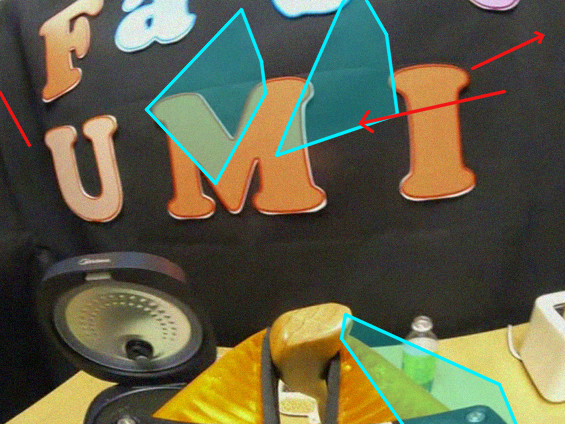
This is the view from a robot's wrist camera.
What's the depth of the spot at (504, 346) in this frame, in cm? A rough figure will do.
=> 59
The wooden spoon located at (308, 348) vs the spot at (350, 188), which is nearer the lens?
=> wooden spoon located at (308, 348)
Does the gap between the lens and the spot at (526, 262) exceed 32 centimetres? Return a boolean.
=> True
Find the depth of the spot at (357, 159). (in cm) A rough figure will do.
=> 68
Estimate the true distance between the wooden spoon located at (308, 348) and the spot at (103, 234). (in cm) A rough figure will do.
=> 92
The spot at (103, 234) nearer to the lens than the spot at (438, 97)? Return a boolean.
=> False
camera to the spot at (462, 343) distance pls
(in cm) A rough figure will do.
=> 66
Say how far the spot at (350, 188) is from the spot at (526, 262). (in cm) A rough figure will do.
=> 47
